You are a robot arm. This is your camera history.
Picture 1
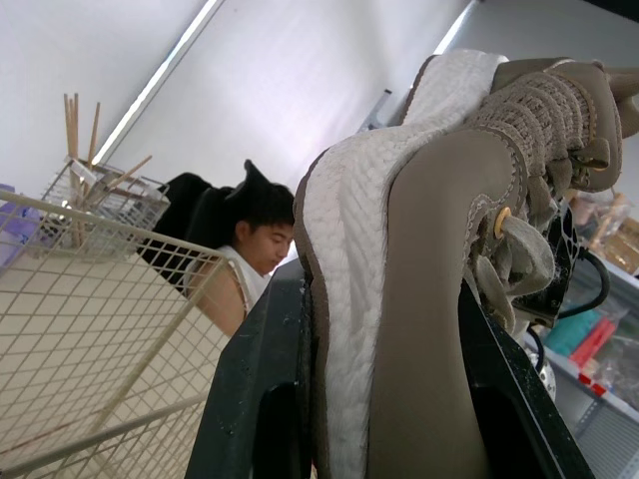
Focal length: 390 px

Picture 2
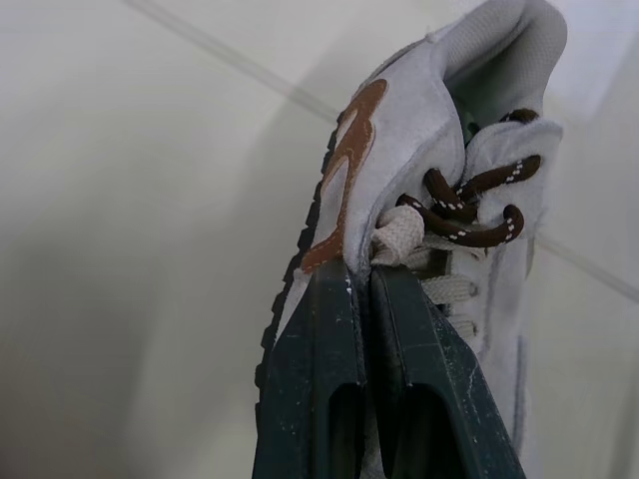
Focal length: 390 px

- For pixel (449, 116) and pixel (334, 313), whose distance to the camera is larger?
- pixel (449, 116)
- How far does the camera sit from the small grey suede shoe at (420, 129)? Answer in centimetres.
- about 9.5 cm
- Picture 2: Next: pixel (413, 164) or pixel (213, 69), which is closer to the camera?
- pixel (413, 164)
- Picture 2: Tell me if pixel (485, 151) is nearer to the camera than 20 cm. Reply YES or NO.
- YES
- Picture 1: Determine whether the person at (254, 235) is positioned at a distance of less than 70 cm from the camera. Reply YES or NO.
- NO
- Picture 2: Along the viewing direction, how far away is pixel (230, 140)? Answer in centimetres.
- about 17.2 cm
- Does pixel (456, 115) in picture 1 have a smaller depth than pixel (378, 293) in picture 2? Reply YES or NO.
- NO
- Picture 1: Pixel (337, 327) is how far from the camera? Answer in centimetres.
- about 6.5 cm
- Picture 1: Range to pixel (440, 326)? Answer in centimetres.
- about 6.1 cm
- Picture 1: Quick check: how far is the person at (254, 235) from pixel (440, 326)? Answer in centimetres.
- about 99.2 cm
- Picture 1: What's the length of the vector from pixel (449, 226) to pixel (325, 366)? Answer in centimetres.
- about 3.2 cm
